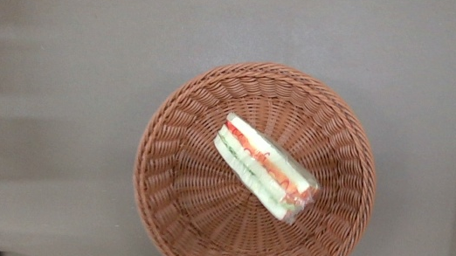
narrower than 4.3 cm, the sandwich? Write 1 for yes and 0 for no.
0
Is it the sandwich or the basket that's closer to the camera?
the sandwich
